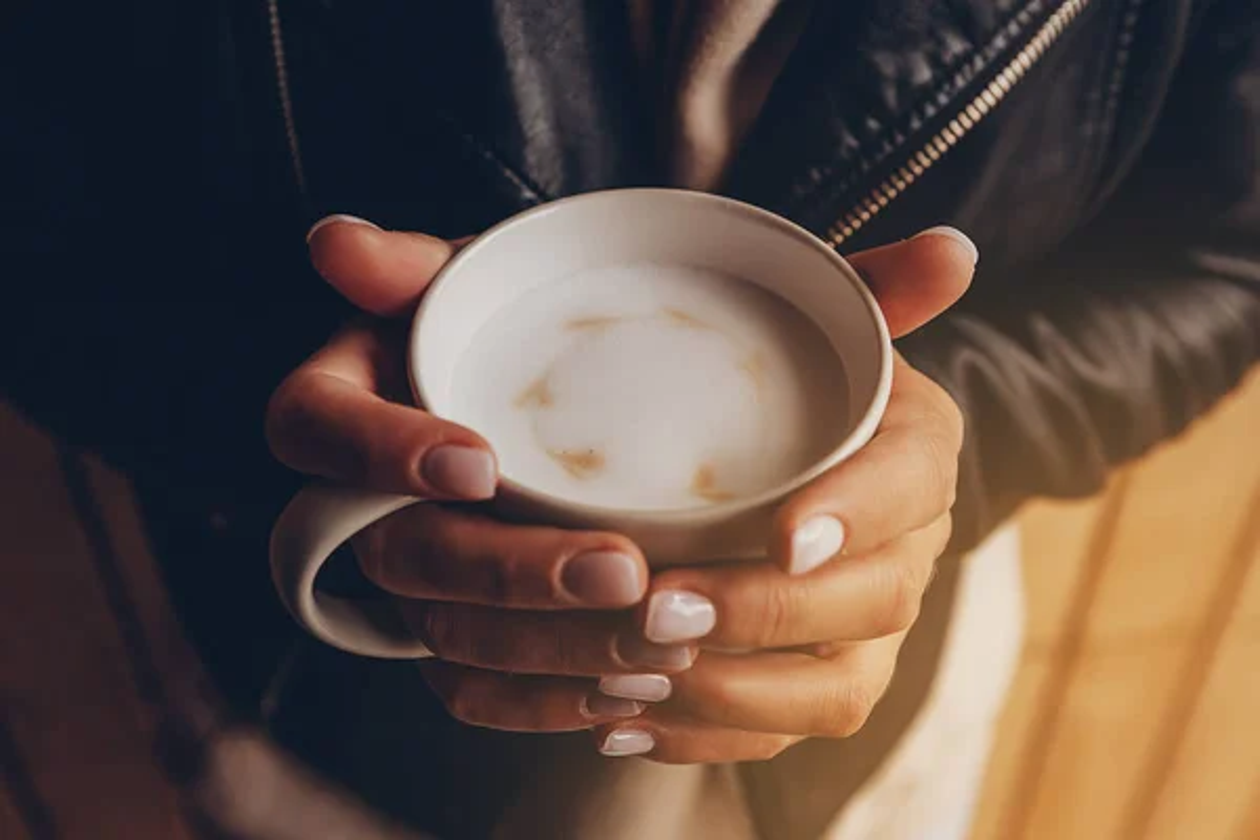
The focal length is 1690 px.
**Question:** 2 inches of clearance, enough for the white ceramic mug at (570, 257)?
(a) No
(b) Yes
**Answer:** (a)

**Question:** What's the biggest dimension of the white ceramic mug at (570, 257)?
(a) 5.2 inches
(b) 2.7 inches
(c) 0.8 inches
(d) 1.4 inches
**Answer:** (a)

**Question:** How far back from the lens is the mug rim at (698, 511)?
(a) 5.8 inches
(b) 11.7 inches
(c) 2.9 inches
(d) 23.3 inches
**Answer:** (b)

**Question:** How long would a straight line from the white ceramic mug at (570, 257) to the mug rim at (698, 511) be?
(a) 3.4 inches
(b) 5.6 inches
**Answer:** (a)

